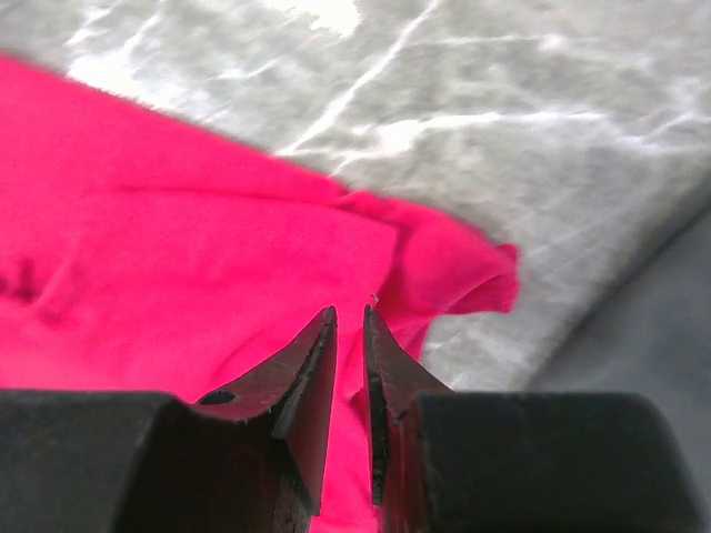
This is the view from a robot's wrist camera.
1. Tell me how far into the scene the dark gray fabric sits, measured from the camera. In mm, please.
187 mm
